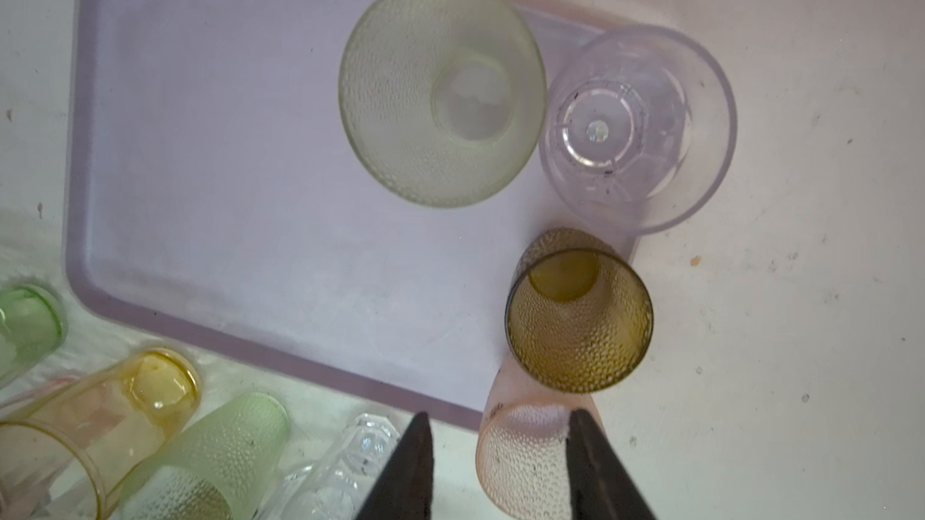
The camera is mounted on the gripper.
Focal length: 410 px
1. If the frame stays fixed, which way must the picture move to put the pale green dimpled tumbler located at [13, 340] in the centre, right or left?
right
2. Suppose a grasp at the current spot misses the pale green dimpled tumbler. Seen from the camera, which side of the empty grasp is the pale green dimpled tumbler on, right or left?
left
